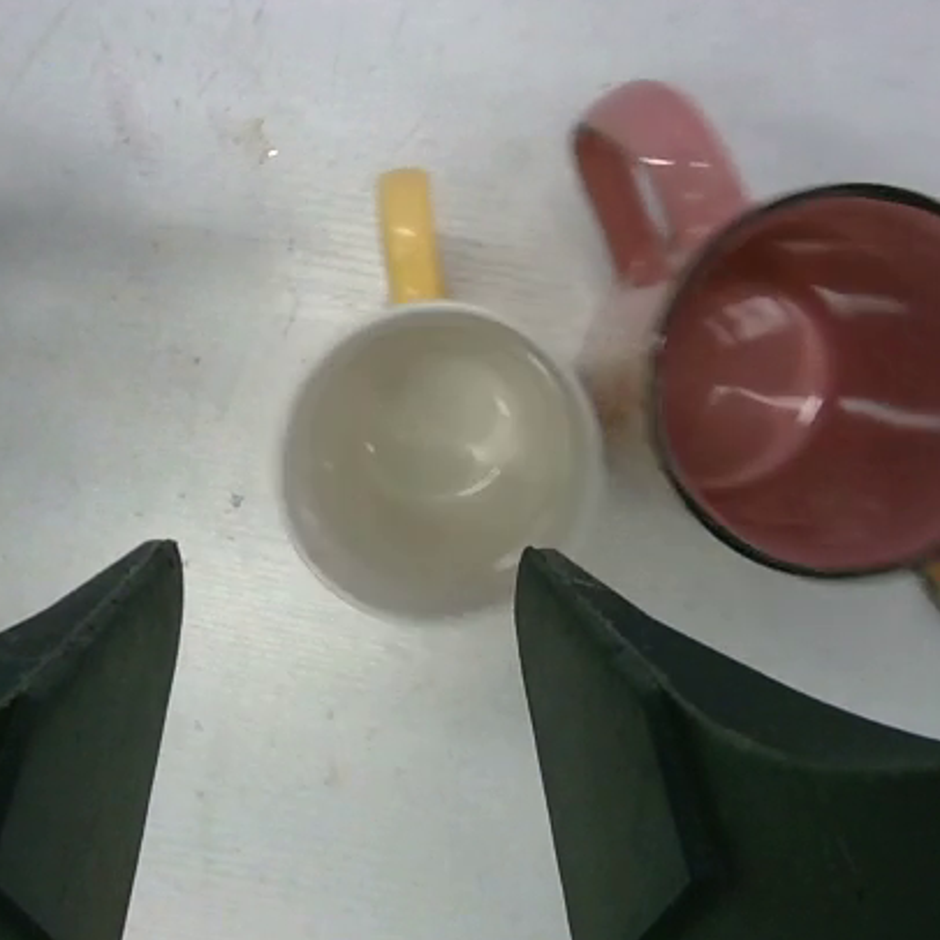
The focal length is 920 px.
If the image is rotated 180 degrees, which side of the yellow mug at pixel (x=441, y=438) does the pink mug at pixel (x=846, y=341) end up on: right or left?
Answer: left
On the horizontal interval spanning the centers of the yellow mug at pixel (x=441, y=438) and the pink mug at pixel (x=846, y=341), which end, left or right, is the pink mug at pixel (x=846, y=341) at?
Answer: right
